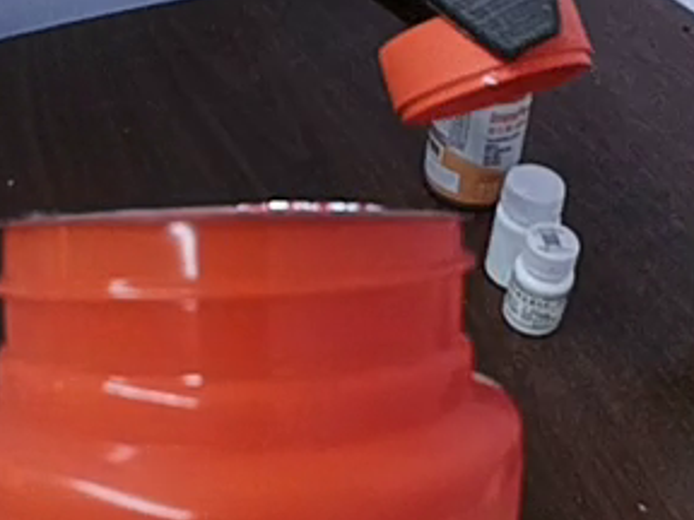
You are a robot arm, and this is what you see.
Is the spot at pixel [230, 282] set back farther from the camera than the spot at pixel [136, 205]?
no
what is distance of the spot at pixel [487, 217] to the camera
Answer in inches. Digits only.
17.9
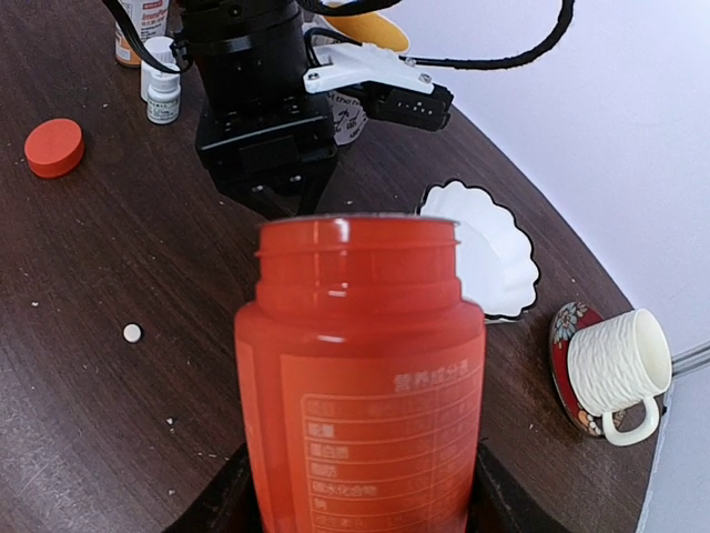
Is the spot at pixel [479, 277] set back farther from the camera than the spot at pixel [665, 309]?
no
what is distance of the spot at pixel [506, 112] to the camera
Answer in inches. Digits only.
19.5
